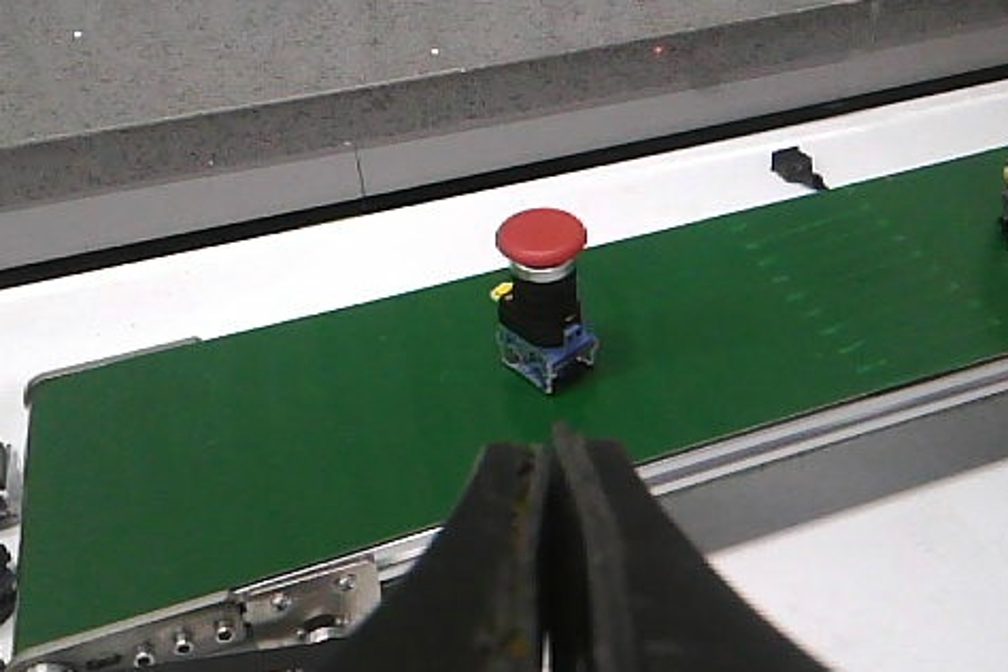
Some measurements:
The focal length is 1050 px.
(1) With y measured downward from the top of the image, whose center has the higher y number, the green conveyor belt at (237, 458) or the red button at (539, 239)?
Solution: The green conveyor belt.
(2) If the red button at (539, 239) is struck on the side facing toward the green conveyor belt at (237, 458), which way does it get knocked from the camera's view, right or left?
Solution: Right.
